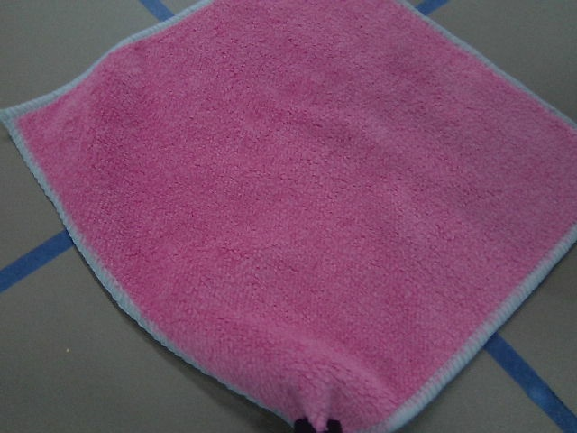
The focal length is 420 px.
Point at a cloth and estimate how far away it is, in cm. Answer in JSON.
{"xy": [297, 208], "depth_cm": 20.3}
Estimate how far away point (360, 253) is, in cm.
19.5
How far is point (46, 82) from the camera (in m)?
0.238
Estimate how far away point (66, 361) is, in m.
0.176
